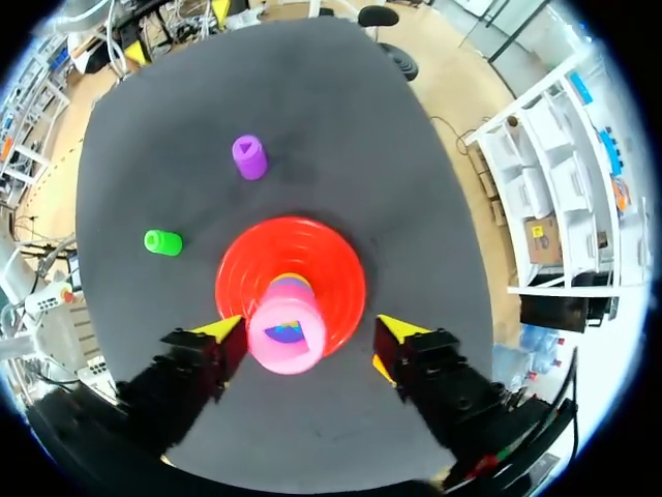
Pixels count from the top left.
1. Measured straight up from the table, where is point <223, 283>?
about 22 mm
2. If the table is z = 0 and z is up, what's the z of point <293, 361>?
about 157 mm
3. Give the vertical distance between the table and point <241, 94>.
about 0 mm
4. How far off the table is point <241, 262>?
about 22 mm
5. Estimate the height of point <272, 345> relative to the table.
about 158 mm
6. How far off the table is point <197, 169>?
about 0 mm
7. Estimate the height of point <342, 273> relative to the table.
about 22 mm
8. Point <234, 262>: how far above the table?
about 22 mm
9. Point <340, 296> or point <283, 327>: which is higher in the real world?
point <283, 327>
